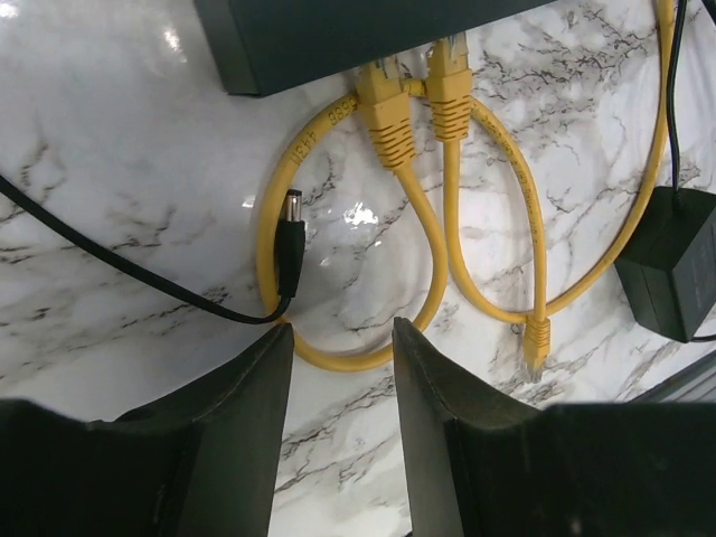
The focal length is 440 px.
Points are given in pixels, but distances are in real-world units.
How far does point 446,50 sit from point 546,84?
79mm

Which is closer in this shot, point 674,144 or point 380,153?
point 380,153

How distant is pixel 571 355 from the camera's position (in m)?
0.296

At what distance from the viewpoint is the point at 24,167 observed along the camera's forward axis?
10.0 centimetres

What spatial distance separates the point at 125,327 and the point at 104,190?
0.040 m

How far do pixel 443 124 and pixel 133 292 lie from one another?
0.110 metres

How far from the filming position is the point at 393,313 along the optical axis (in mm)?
185

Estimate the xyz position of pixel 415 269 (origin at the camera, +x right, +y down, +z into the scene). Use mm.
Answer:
(23, -2, 184)

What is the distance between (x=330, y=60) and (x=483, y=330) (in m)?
0.163

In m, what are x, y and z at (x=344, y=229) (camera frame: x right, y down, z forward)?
(-0.006, -0.016, 0.157)

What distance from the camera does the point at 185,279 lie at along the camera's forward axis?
0.131 m

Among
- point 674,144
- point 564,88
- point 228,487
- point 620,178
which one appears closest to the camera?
point 228,487

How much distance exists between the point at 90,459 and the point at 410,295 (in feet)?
0.500

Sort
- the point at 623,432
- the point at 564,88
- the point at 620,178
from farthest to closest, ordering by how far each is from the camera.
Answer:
the point at 620,178 → the point at 564,88 → the point at 623,432

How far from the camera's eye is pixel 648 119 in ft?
0.818

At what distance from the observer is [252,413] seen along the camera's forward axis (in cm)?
9.6

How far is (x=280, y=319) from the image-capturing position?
0.154 metres

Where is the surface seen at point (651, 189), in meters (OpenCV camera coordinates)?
(0.180, -0.052, 0.268)

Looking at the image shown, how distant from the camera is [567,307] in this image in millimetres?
270

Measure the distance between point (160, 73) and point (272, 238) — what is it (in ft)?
0.178

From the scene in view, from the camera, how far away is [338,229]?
0.155 metres

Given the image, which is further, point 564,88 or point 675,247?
point 675,247
